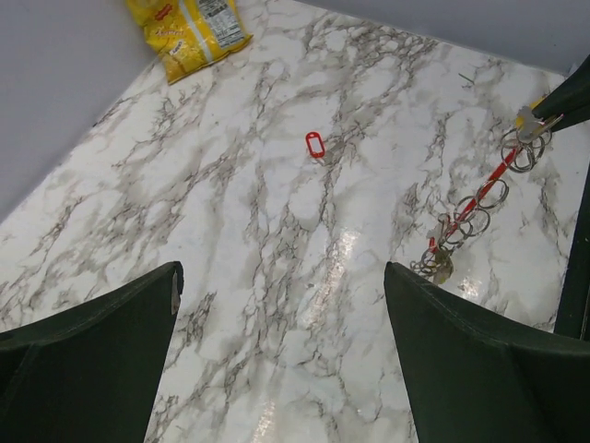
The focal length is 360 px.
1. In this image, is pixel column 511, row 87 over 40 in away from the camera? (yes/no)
no
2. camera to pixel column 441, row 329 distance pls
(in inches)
about 3.6 in
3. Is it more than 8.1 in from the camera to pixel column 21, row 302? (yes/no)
yes
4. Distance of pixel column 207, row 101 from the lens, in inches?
about 23.2 in
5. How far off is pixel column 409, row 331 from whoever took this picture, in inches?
about 4.7 in
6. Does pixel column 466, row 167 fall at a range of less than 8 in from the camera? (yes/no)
no
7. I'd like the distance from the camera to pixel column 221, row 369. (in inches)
about 16.1 in
